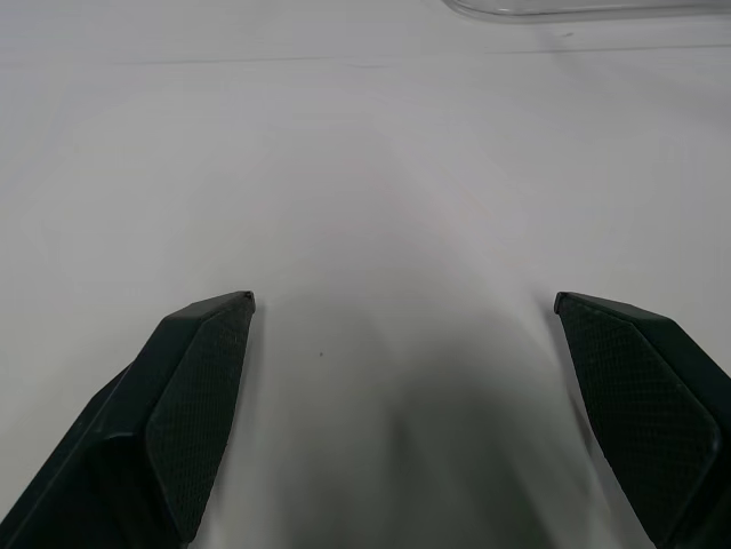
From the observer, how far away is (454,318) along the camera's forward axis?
10.6 cm

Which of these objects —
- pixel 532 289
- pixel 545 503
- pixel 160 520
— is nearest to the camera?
pixel 160 520

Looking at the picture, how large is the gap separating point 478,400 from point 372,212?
59 millimetres

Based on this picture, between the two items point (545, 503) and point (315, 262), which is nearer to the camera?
point (545, 503)

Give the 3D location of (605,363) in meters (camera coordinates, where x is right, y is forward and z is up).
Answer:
(0.043, 0.080, -0.016)

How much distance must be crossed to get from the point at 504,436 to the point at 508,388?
0.035 ft

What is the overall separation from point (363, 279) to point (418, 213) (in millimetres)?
28

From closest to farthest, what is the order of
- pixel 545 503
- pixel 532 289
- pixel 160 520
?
pixel 160 520 → pixel 545 503 → pixel 532 289

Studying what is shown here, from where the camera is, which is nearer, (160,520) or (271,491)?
(160,520)

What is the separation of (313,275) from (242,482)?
5.0cm

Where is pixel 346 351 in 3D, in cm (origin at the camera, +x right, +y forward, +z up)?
(-0.4, 10.0, -1.7)

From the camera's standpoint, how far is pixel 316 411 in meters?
0.092

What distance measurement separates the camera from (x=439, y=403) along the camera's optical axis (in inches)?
3.69

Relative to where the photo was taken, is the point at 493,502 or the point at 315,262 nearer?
the point at 493,502

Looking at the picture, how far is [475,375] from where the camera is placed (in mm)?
98

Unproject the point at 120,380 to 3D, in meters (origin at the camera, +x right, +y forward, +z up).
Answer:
(-0.035, 0.064, -0.015)

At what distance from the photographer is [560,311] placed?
3.56 inches

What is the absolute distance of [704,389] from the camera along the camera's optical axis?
0.198 ft

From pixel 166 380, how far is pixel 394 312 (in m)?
0.057

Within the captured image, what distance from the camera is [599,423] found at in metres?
0.079

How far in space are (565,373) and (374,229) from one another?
59 mm

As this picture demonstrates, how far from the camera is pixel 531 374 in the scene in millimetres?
98

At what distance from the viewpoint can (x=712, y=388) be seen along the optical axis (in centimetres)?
6.1
